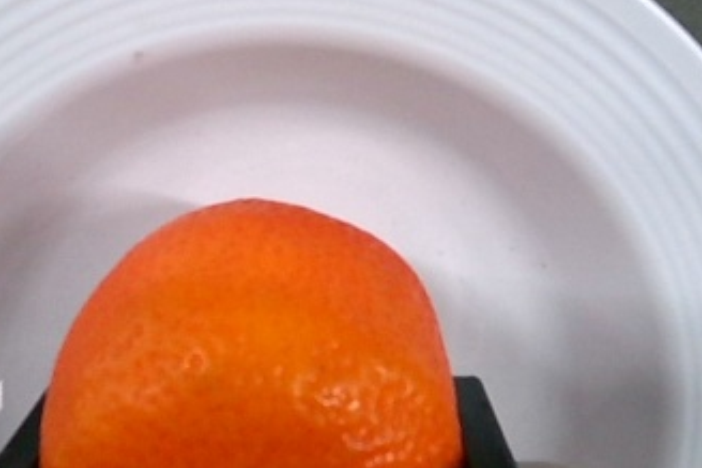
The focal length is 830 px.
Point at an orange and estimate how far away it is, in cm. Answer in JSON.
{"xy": [251, 449], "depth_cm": 10.9}
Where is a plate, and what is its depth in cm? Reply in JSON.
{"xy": [369, 48], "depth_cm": 15.9}
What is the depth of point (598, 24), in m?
0.155
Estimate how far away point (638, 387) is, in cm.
17.2
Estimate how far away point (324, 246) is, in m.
0.130
